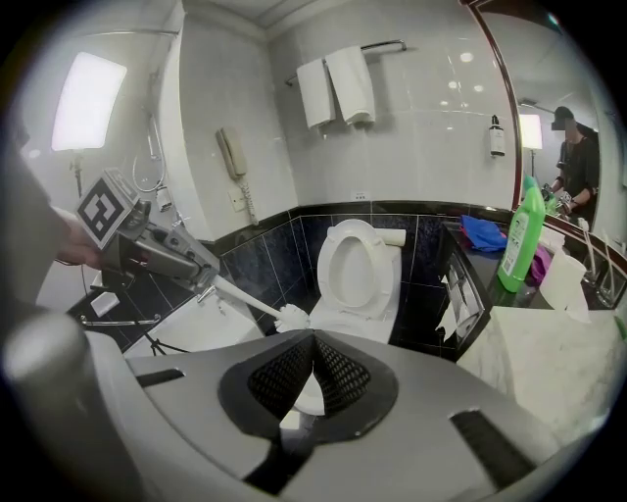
Query: Estimate the distance from the camera to the spot at (359, 277). Use centimeters. No need to be exact.
Result: The range from the camera to the spot at (359, 277) is 66 centimeters.
Query: How far back from the lens is the spot at (377, 156), in centimeters? No need to be exact.
Result: From where the picture was taken, the spot at (377, 156) is about 58 centimeters away.
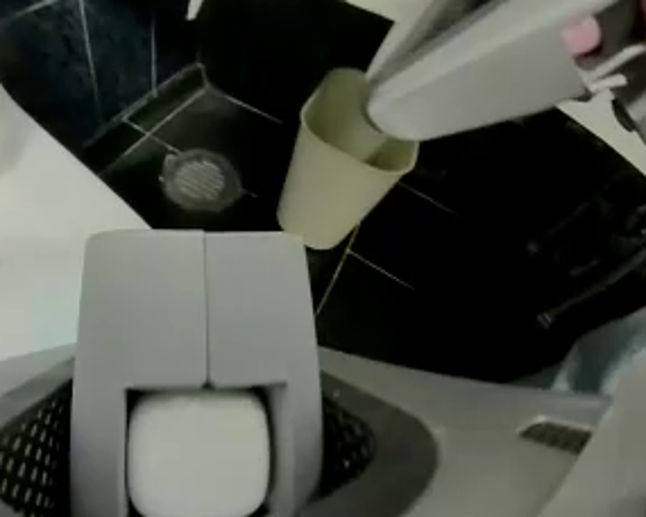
Query: Estimate the distance from the camera to the toilet brush located at (202, 459). Use centimeters. No need to be exact.
Result: The range from the camera to the toilet brush located at (202, 459) is 8 centimeters.
Query: How far back from the lens is the round floor drain located at (196, 182), in centimeters? No need to be exact.
Result: From where the picture was taken, the round floor drain located at (196, 182) is about 80 centimeters away.
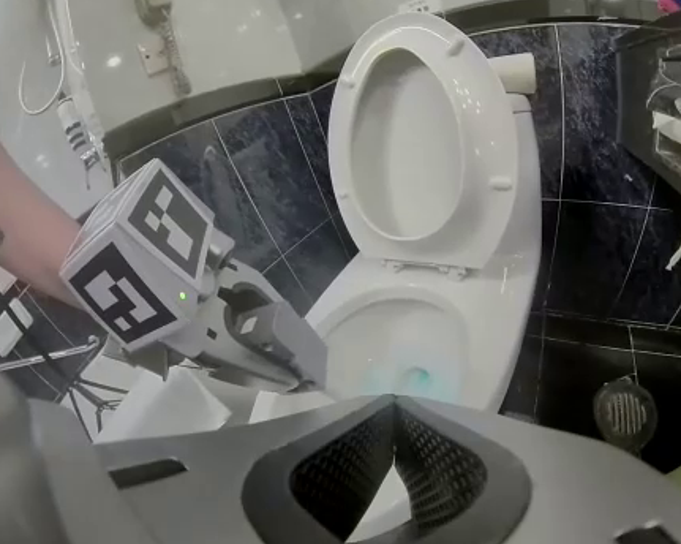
Query: Estimate the distance from the camera to the spot at (550, 268). Use centimeters. No need to be exact.
Result: The range from the camera to the spot at (550, 268) is 52 centimeters.
Query: How far back from the lens is the bowl located at (417, 323), in centimeters? No need to be exact.
Result: From where the picture was taken, the bowl located at (417, 323) is about 49 centimeters away.
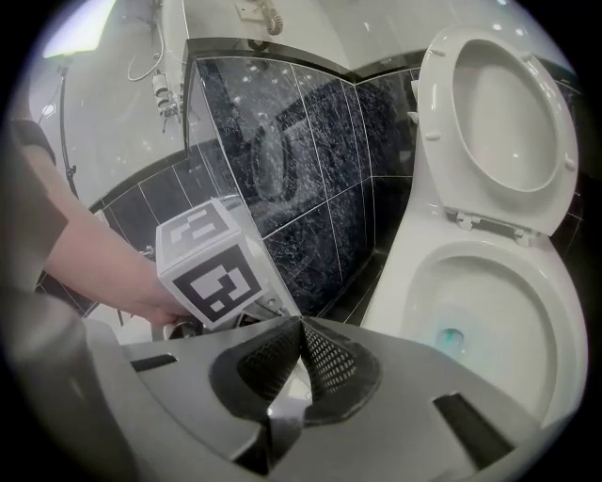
Query: Estimate the distance from the camera to the spot at (270, 211). Use centimeters. No need to be exact.
Result: The range from the camera to the spot at (270, 211) is 30 centimeters.
Query: How far back from the lens is the spot at (216, 338), in centimeters? No need to be exact.
Result: From where the picture was taken, the spot at (216, 338) is about 6 centimeters away.
